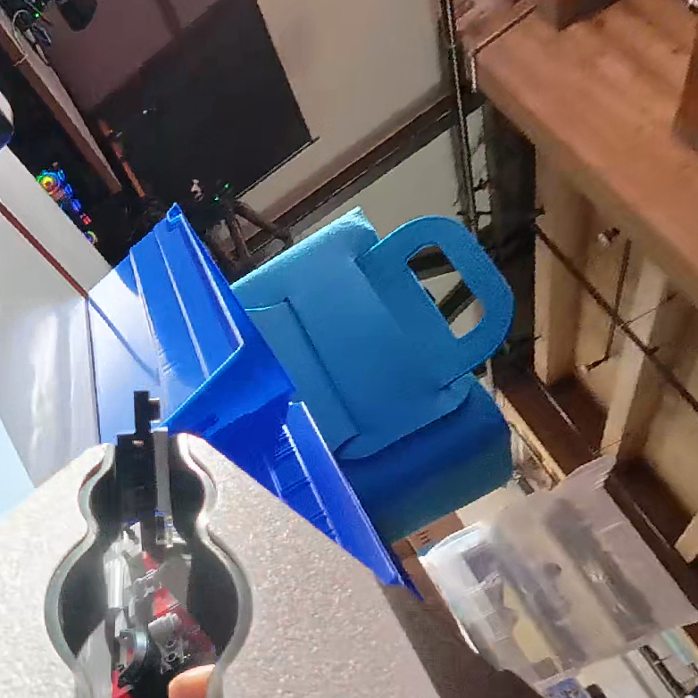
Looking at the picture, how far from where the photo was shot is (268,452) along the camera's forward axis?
646 millimetres

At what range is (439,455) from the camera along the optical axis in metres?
0.768

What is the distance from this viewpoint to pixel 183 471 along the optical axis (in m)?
0.121

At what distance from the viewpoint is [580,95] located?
16.228 ft

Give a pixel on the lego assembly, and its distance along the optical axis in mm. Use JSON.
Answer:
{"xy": [142, 582], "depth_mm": 276}

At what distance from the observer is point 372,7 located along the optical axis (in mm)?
5032

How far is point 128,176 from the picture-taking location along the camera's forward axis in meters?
3.821

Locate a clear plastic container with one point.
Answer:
(564, 559)

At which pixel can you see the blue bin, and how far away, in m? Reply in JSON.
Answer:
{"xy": [207, 336], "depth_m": 0.416}
